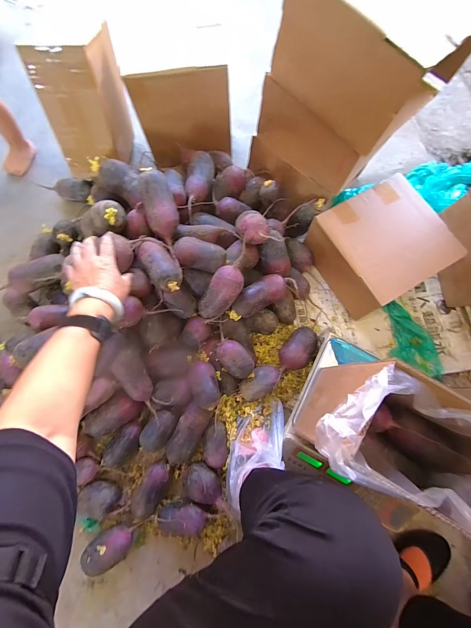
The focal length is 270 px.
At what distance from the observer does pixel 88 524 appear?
0.601 meters

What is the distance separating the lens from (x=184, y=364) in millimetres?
625

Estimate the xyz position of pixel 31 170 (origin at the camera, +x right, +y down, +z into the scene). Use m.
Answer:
(-0.602, -0.425, 0.800)

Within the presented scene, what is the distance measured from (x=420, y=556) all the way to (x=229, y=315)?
2.030 feet

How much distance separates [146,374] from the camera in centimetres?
60.8

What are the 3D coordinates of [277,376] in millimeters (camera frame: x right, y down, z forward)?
(98, 144, 631)

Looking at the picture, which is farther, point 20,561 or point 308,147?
point 308,147

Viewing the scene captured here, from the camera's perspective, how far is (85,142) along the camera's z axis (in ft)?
2.113

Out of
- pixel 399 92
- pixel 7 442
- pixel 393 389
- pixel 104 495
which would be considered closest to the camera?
pixel 7 442

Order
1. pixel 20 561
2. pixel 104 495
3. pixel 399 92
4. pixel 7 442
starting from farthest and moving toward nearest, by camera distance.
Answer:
pixel 104 495, pixel 399 92, pixel 7 442, pixel 20 561

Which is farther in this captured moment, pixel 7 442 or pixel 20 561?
pixel 7 442

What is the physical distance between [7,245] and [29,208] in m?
0.120

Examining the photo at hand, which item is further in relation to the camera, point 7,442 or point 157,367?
point 157,367

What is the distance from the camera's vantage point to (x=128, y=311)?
0.547 meters

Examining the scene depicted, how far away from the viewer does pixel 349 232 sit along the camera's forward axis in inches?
24.61

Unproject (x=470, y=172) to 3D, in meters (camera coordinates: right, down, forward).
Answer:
(0.722, -0.433, 0.833)

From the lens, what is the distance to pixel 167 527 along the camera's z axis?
0.551 meters

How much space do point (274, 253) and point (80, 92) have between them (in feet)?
1.732

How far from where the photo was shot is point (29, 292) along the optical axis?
0.657 meters

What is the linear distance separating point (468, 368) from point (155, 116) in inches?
39.17

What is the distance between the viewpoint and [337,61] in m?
0.432

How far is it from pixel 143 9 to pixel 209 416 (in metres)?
1.479

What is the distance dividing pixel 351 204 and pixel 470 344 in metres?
0.482
